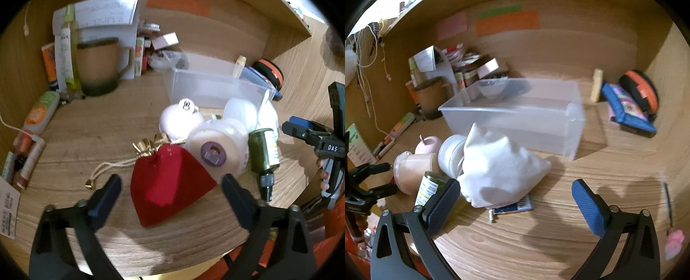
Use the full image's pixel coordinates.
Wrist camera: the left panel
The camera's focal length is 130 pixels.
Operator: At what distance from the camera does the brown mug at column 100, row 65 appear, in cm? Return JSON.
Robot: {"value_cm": 19.0}
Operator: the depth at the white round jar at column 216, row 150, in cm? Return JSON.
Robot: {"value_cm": 11.7}
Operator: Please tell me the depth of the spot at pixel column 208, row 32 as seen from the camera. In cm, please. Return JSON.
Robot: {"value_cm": 34.0}
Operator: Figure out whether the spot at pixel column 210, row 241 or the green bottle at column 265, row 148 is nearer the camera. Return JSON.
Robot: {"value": "spot at pixel column 210, row 241"}
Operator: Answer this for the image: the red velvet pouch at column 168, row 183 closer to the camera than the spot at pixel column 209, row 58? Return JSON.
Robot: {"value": true}
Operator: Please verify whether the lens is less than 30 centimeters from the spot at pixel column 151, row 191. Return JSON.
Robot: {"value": true}
